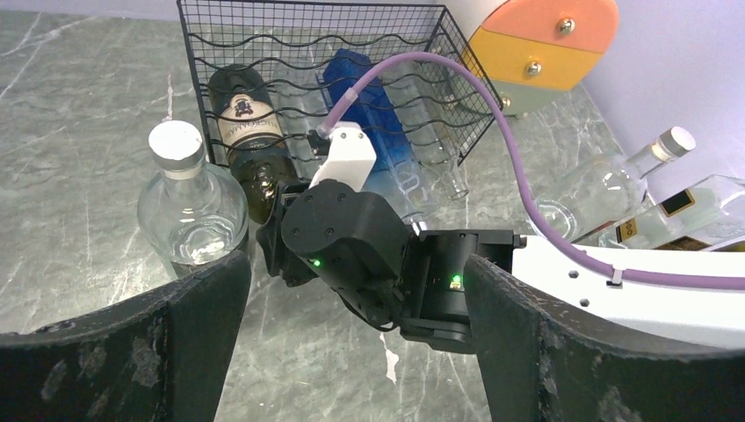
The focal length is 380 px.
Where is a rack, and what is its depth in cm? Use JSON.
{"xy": [280, 37], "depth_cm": 65.1}
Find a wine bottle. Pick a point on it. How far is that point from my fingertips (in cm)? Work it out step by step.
Where the fingertips would meet: at (355, 258), depth: about 14.9 cm
Wine bottle: at (259, 162), depth: about 44.9 cm
Ahead = object depth - fingertip depth = 44.9 - 14.9 = 30.0 cm
Right of the fingertips: about -12.6 cm
Down from the fingertips: about -7.8 cm
Straight-line distance = sqrt(ahead^2 + right^2 + down^2) = sqrt(30.0^2 + (-12.6)^2 + (-7.8)^2) = 33.5 cm
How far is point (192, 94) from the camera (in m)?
0.551
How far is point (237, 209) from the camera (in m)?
0.354
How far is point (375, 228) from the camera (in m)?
0.237
